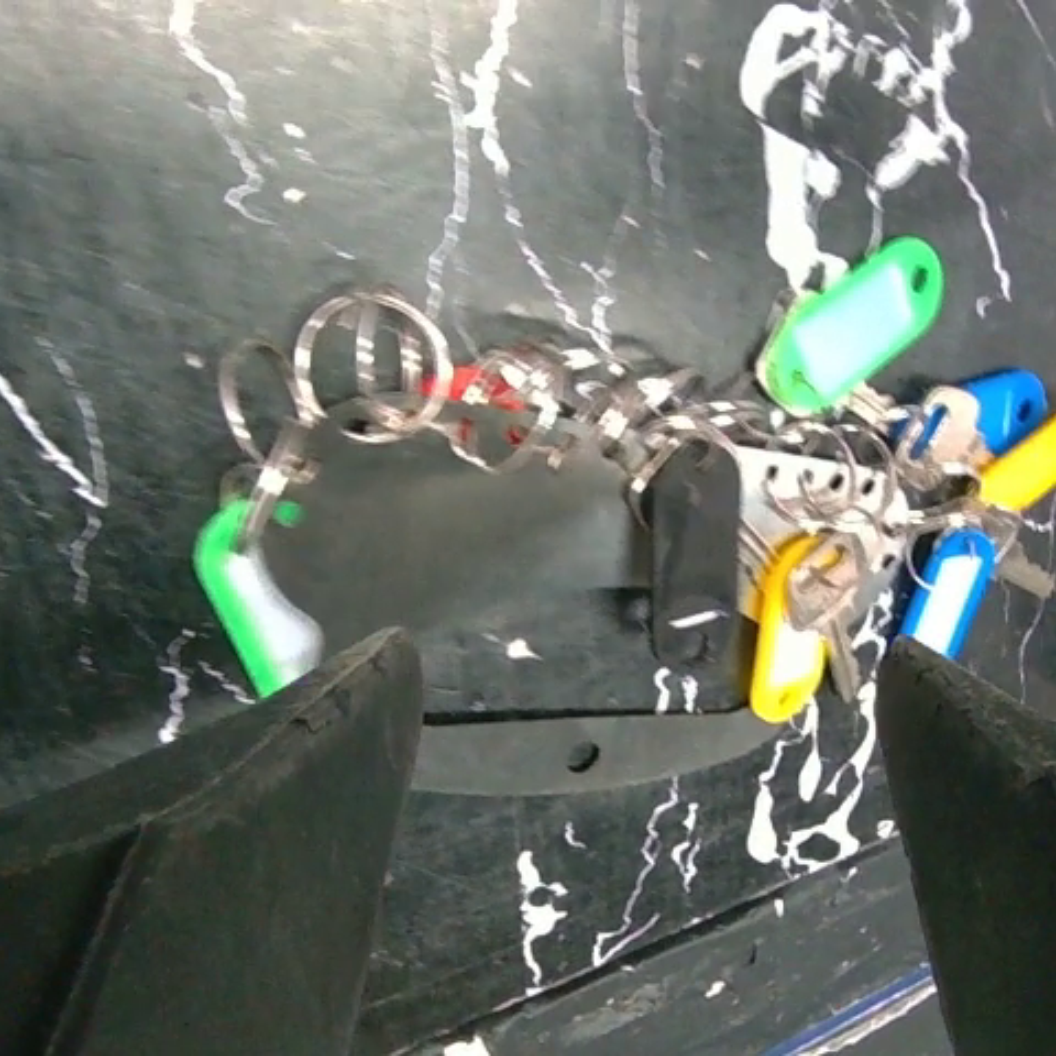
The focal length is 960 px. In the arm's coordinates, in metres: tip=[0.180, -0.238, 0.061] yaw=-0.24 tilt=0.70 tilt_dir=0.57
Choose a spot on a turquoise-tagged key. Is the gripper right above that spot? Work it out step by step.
Turquoise-tagged key: pixel (854, 324)
Where the gripper would land: (529, 549)
Offset right in the picture ≈ 0.073 m
Offset up in the picture ≈ 0.038 m
Picture right, in the arm's axes = (cos(yaw), sin(yaw)) = (cos(-0.24), sin(-0.24)) = (0.971, -0.238)
Picture up, in the arm's axes = (-sin(yaw), cos(yaw)) = (0.238, 0.971)
Move = offset right × picture right + offset up × picture up = 0.073 × (0.971, -0.238) + 0.038 × (0.238, 0.971) = (0.080, 0.020) m
Target = tip + move = (0.180, -0.238) + (0.080, 0.020) = (0.260, -0.218) m
Length of the move = √(0.080² + 0.020²) = 0.082 m
Lined up (within 0.02 m)? 0.082 ≥ 0.02, so no
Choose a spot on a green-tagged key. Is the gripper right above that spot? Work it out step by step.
Green-tagged key: pixel (271, 632)
Where the gripper would land: (529, 549)
Offset right in the picture ≈ -0.049 m
Offset up in the picture ≈ -0.004 m
Picture right, in the arm's axes = (cos(yaw), sin(yaw)) = (cos(-0.24), sin(-0.24)) = (0.971, -0.238)
Picture up, in the arm's axes = (-sin(yaw), cos(yaw)) = (0.238, 0.971)
Move = offset right × picture right + offset up × picture up = -0.049 × (0.971, -0.238) + (-0.004) × (0.238, 0.971) = (-0.049, 0.008) m
Target = tip + move = (0.180, -0.238) + (-0.049, 0.008) = (0.131, -0.230) m
Length of the move = √((-0.049)² + 0.008²) = 0.050 m
Lined up (within 0.02 m)? 0.050 ≥ 0.02, so no
